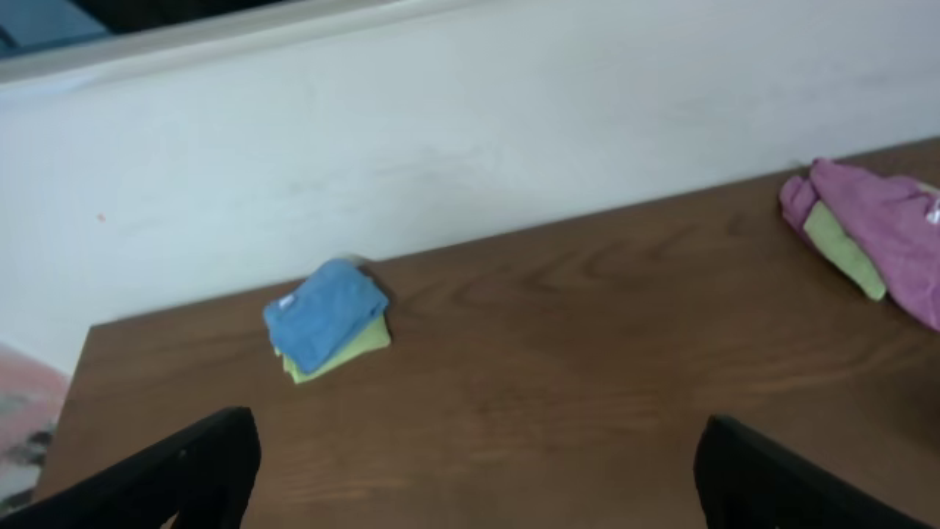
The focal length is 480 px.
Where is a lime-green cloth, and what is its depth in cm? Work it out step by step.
Location: (837, 247)
Opposite edges: (810, 213), (880, 298)
Size in the image = sqrt((880 - 810)**2 + (298 - 213)**2) = 110 px
Real size ~ 14.3 cm
Distance from the camera = focal length * real size / size in the image = 480 * 14.3 / 110 = 62.4 cm
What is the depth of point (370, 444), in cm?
62.0
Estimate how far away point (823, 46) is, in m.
0.656
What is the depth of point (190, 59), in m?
0.527
